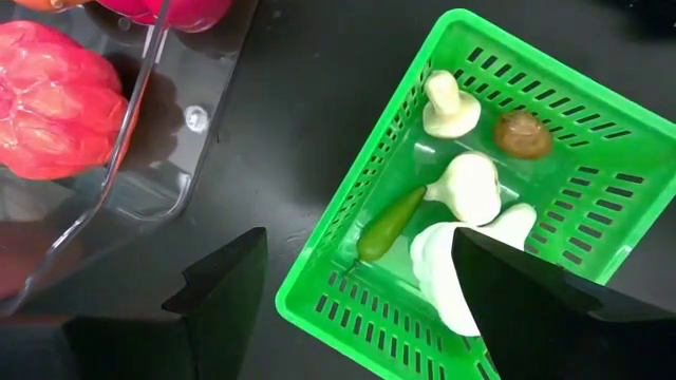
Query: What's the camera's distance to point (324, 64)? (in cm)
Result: 20.3
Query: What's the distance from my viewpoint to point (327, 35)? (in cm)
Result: 20.1
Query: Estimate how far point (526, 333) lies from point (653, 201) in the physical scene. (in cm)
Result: 10.7
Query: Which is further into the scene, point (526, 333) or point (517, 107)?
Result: point (517, 107)
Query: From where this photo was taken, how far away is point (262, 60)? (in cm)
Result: 20.7
